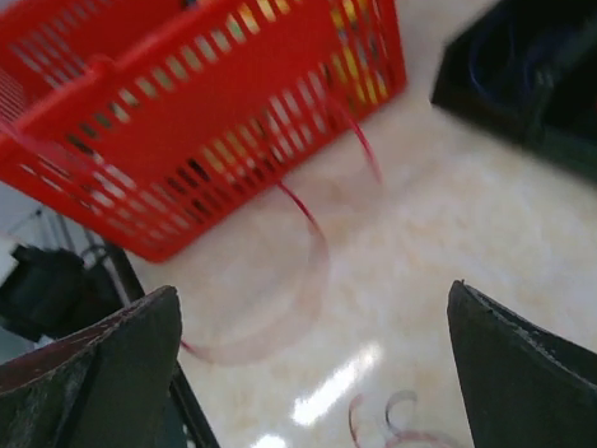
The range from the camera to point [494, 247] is 44.2 cm.
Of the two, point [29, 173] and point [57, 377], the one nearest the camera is point [57, 377].
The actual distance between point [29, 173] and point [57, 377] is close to 41.6 cm.
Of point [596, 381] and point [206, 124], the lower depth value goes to point [596, 381].
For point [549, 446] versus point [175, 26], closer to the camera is point [549, 446].
